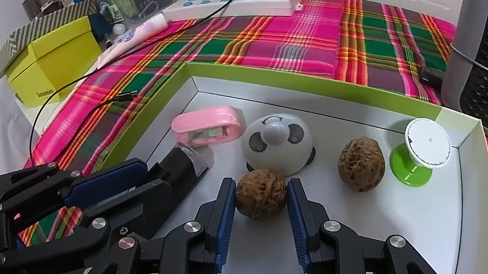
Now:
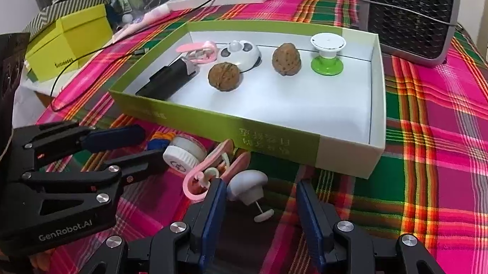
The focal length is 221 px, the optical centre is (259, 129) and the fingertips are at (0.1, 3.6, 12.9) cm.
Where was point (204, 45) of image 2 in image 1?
[220, 116]
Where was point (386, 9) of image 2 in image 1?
out of view
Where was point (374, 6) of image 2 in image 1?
[476, 68]
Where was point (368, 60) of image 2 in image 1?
[456, 147]
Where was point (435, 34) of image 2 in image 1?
out of view
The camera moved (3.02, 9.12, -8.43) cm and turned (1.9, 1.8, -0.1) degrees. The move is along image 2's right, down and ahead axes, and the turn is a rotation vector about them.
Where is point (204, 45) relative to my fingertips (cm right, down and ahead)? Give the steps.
In image 1: (220, 116)
Lens distortion: too large to triangulate
Estimated depth ≈ 23.2 cm
Right of the camera ≈ -6.2 cm
Down from the camera ≈ -9.5 cm
Offset = (right, down, depth) − fingertips = (-6.2, -9.5, 23.2) − (0.1, 3.6, 12.9) = (-6.3, -13.1, 10.3) cm
Is that point where the fingertips would close? no
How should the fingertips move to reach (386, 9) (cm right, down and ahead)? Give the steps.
In image 1: out of view, so can't triangulate
Estimated depth ≈ 17.8 cm
Right of the camera ≈ 13.3 cm
Down from the camera ≈ -12.6 cm
Offset = (right, down, depth) − fingertips = (13.3, -12.6, 17.8) − (0.1, 3.6, 12.9) = (13.2, -16.2, 4.9) cm
Is that point where the fingertips would close? no
